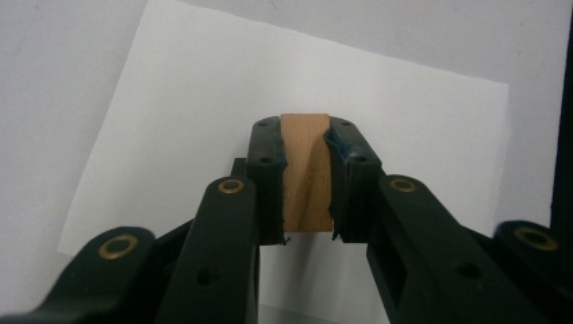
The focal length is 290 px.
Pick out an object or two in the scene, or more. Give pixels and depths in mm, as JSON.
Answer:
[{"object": "wooden block", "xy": [306, 173], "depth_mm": 98}, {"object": "white paper sheet", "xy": [168, 101], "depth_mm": 111}]

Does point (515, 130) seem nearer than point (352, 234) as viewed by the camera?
No

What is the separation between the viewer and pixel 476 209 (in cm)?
11.0

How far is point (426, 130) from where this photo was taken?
0.374 ft

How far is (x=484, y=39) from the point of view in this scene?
0.12 m

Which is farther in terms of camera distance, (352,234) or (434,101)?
(434,101)

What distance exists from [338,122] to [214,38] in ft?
0.20

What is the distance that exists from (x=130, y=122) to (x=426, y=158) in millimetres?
113

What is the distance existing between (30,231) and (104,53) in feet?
0.23

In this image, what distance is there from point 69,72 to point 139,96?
0.03 meters

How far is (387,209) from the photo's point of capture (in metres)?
0.07

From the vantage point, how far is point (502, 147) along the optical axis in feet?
0.38

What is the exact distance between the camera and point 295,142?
0.10 m

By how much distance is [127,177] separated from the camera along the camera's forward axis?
0.11 metres

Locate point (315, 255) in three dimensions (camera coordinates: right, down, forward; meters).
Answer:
(0.010, 0.034, 0.106)

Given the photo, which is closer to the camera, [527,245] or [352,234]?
[527,245]

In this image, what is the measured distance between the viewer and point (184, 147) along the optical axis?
10.9 cm

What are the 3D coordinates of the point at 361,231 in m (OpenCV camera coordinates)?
(0.022, 0.021, 0.087)
